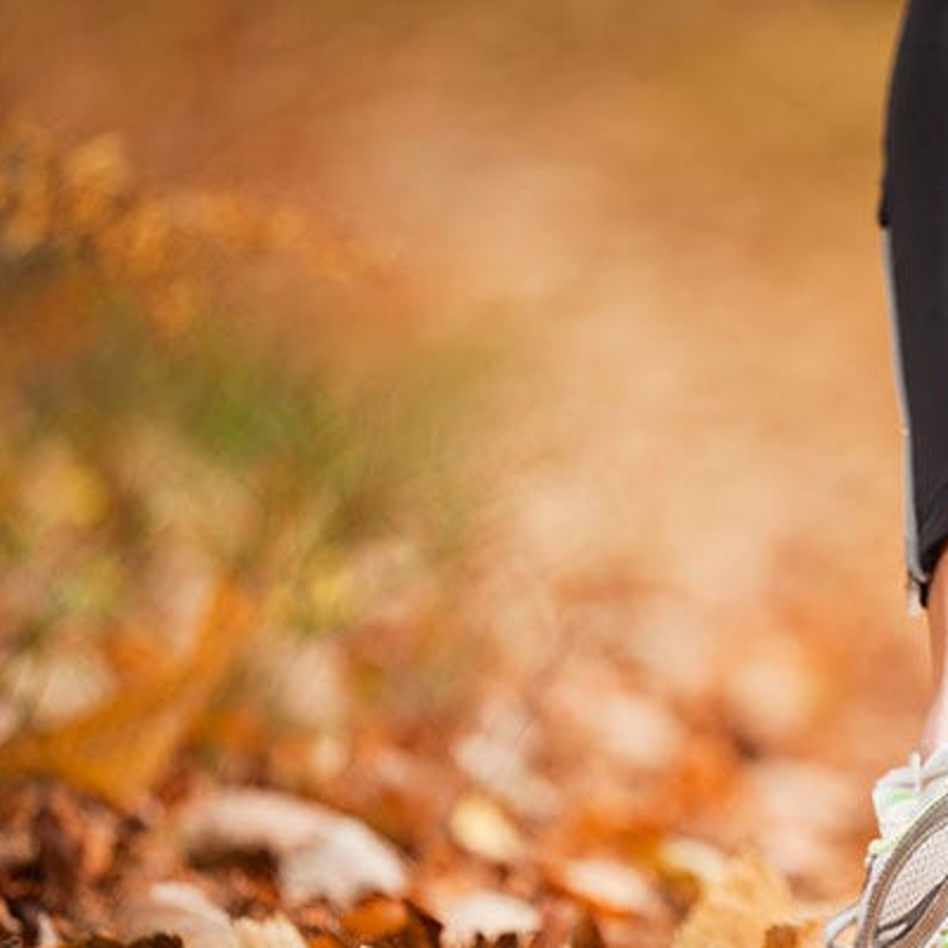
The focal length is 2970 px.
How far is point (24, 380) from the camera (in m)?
2.165
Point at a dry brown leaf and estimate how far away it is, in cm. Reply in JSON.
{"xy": [138, 714], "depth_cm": 159.2}
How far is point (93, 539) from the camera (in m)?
2.007
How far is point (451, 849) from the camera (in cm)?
166.0
